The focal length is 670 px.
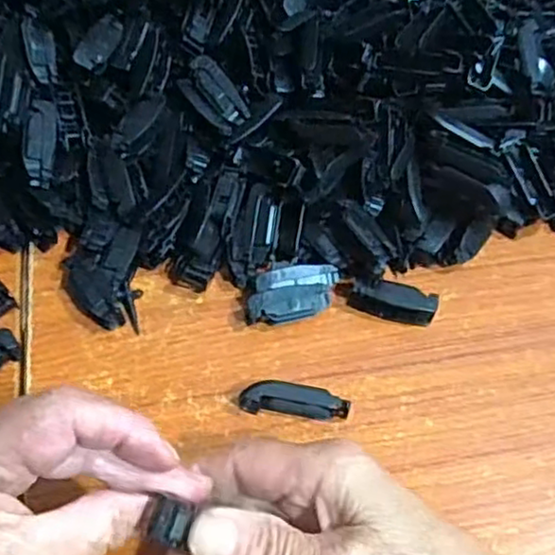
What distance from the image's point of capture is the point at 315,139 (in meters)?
0.41

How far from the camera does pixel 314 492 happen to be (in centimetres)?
25.8

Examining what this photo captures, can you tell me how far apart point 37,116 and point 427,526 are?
304mm

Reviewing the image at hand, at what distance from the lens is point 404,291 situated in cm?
37.9

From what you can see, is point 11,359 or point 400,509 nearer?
point 400,509

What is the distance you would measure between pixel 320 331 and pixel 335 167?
97 millimetres

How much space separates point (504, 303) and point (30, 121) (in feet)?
0.97

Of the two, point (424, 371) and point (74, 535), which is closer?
point (74, 535)

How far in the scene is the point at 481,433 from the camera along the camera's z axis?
347 mm

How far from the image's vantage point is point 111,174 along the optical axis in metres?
0.40

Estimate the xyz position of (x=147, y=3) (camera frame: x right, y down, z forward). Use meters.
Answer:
(-0.084, -0.176, 0.437)

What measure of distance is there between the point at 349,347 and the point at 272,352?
0.141 ft

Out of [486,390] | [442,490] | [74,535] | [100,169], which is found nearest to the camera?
[74,535]

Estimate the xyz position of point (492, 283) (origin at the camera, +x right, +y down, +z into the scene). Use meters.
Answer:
(0.130, 0.003, 0.404)

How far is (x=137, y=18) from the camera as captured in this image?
439 mm

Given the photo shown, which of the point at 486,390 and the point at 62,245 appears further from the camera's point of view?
the point at 62,245

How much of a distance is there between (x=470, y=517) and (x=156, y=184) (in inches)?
10.01

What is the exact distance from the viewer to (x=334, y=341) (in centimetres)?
37.5

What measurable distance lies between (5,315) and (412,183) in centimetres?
24.5

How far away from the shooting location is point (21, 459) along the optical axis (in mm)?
226

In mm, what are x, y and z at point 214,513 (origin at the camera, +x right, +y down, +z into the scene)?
(-23, 87, 246)

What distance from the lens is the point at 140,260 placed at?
1.294 ft

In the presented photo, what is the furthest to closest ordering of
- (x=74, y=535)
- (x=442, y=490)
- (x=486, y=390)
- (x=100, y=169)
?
(x=100, y=169), (x=486, y=390), (x=442, y=490), (x=74, y=535)
